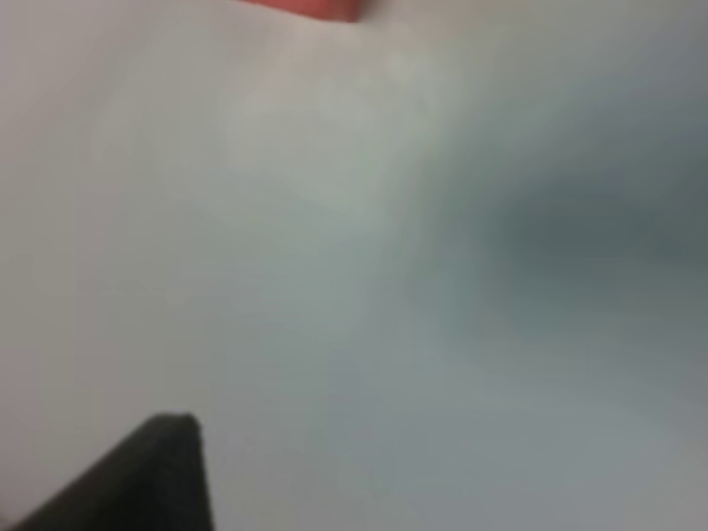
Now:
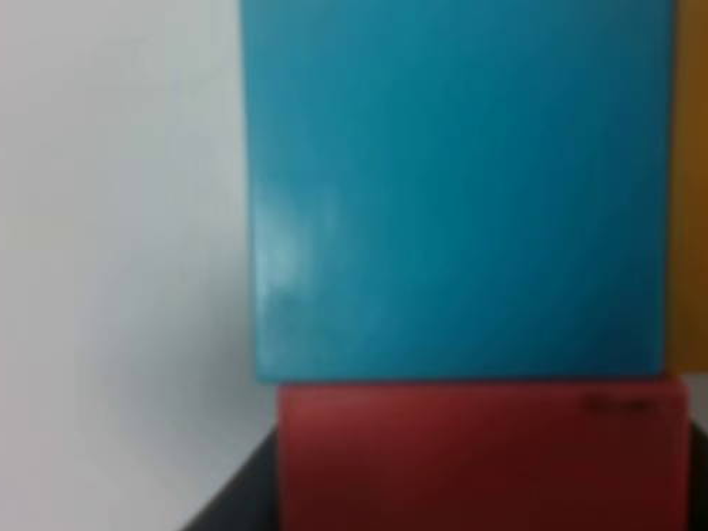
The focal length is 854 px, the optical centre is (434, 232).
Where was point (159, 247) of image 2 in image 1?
out of view
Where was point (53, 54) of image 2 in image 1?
out of view
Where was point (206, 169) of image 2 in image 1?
out of view
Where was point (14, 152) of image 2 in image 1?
out of view
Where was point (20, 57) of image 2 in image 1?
out of view
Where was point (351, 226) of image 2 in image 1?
out of view
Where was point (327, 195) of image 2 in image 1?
out of view
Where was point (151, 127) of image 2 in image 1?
out of view
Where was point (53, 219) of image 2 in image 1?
out of view
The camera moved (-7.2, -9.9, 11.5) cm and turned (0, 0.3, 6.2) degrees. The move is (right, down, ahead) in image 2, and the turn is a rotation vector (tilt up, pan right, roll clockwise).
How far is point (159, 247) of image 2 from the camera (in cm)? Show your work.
Same point in image 1: out of view, so can't triangulate
Estimated depth ≈ 14.6 cm
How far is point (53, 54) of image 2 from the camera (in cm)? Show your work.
Same point in image 1: out of view, so can't triangulate
Estimated depth ≈ 14.1 cm
